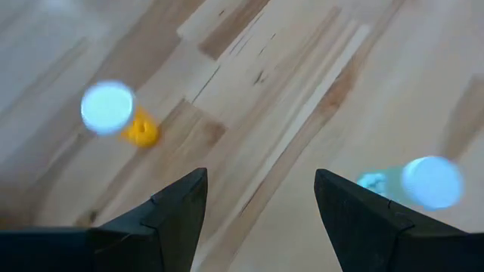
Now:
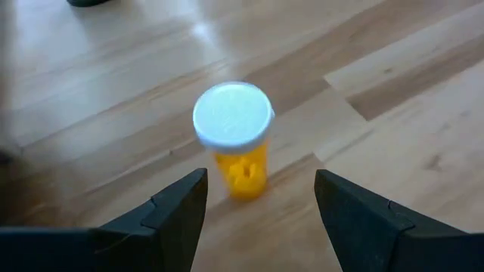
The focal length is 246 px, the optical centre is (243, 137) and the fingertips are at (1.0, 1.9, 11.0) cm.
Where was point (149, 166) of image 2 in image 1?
[66, 152]
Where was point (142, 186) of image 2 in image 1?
[68, 169]
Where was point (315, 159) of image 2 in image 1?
[186, 102]
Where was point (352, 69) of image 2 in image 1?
[196, 17]
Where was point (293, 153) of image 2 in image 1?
[170, 103]
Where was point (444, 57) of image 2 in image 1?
out of view
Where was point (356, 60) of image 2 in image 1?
[197, 8]
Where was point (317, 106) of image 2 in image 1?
[177, 59]
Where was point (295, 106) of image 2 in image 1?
[161, 65]
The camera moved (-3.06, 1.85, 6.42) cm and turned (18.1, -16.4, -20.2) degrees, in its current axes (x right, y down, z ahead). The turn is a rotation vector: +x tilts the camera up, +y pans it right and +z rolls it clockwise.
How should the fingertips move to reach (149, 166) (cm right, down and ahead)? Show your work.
In image 1: (66, 152)
Lens distortion: small, but there's too little parallax to triangulate reliably
Depth by eye: about 16.6 cm
Right of the camera = (x - centre x) * depth / focal length = (149 - 243) * 16.6 / 246 = -6.3 cm
Down from the camera = (y - centre y) * depth / focal length = (166 - 137) * 16.6 / 246 = 2.0 cm
From the fingertips = (right, down, depth) - fingertips = (-6.3, 2.0, 16.6) - (1.0, 1.9, 11.0) = (-7.3, 0.1, 5.6) cm
If I closed now, would that point be between the fingertips? no
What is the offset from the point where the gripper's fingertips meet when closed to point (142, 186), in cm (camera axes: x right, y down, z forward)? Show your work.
In image 1: (68, 169)
Lens distortion: small
With the camera's turn undone = (68, 169) rotated by (-18.1, 16.4, 20.2) degrees = (139, 194)
Parallax in y = 194 - 186 = 8 px, too small to triangulate
Depth by eye: about 15.9 cm
Right of the camera = (x - centre x) * depth / focal length = (142 - 243) * 15.9 / 246 = -6.5 cm
Down from the camera = (y - centre y) * depth / focal length = (186 - 137) * 15.9 / 246 = 3.2 cm
From the fingertips = (right, down, depth) - fingertips = (-6.5, 3.2, 15.9) - (1.0, 1.9, 11.0) = (-7.5, 1.3, 4.9) cm
If I closed now, would that point be between the fingertips? no
